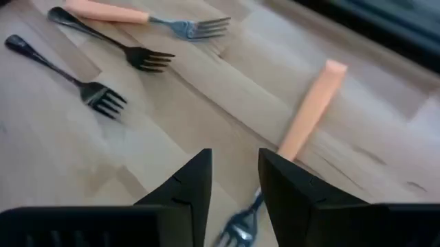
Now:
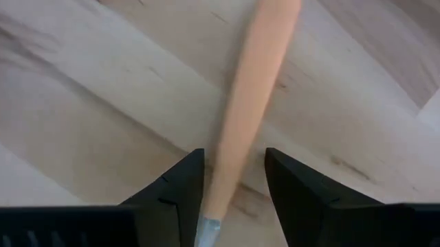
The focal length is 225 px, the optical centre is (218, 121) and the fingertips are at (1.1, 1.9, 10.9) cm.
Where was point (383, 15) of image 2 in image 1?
[381, 74]
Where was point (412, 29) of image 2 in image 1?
[400, 81]
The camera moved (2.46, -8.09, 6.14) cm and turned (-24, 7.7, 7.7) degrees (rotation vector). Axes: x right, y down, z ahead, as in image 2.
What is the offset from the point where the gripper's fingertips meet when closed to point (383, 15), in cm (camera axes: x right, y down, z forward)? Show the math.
Same point in image 1: (381, 74)
Lens distortion: small
With the camera's turn undone = (381, 74) rotated by (24, -7.7, -7.7) degrees = (352, -55)
Parallax in y = -55 − 15 = -70 px
Pixels from centre = -55 − 121 = -176 px
Depth = (focal length × move down − pixels from centre × move ahead) ÷ parallax = (225 × (-8.09) − (-176) × 6.14) ÷ (-70) = (-1820.25 − (-1080.64)) ÷ (-70) = -739.61 ÷ (-70) = 10.6 cm
Right of the camera ≈ 7.9 cm
Down from the camera ≈ -5.1 cm
Offset = (right, down, depth) − fingertips = (7.9, -5.1, 10.6) − (1.1, 1.9, 10.9) = (6.8, -7.0, -0.3) cm
Between the fingers? no
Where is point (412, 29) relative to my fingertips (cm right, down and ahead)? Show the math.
Same point in image 1: (400, 81)
Lens distortion: small
With the camera's turn undone = (400, 81) rotated by (24, -7.7, -7.7) degrees = (370, -47)
Parallax in y = -47 − 29 = -76 px
Pixels from centre = -47 − 121 = -168 px
Depth = (focal length × move down − pixels from centre × move ahead) ÷ parallax = (225 × (-8.09) − (-168) × 6.14) ÷ (-76) = (-1820.25 − (-1031.52)) ÷ (-76) = -788.73 ÷ (-76) = 10.4 cm
Right of the camera = (x − centre x) × depth ÷ focal length = (412 − 218) × 10.4 ÷ 225 = 9.0 cm
Down from the camera = (y − centre y) × depth ÷ focal length = (29 − 121) × 10.4 ÷ 225 = -4.3 cm
Offset = (right, down, depth) − fingertips = (9.0, -4.3, 10.4) − (1.1, 1.9, 10.9) = (7.9, -6.2, -0.5) cm
Between the fingers? no
